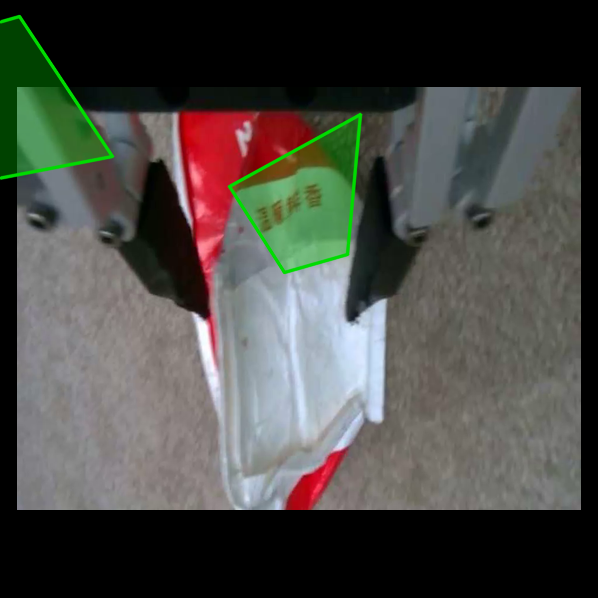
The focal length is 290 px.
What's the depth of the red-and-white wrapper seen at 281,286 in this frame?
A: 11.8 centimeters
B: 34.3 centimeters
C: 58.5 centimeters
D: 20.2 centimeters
A: 11.8 centimeters
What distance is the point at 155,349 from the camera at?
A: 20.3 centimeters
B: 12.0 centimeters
A: 20.3 centimeters
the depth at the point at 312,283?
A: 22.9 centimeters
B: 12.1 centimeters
B: 12.1 centimeters
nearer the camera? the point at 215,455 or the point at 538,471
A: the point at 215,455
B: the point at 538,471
B: the point at 538,471
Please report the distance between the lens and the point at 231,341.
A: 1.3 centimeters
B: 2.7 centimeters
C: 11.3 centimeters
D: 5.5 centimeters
C: 11.3 centimeters
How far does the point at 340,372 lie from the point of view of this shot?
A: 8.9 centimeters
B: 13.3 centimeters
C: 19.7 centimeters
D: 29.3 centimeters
B: 13.3 centimeters
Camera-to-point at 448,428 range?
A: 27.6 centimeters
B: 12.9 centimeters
B: 12.9 centimeters
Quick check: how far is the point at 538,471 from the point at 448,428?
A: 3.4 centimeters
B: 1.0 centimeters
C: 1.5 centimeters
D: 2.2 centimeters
A: 3.4 centimeters
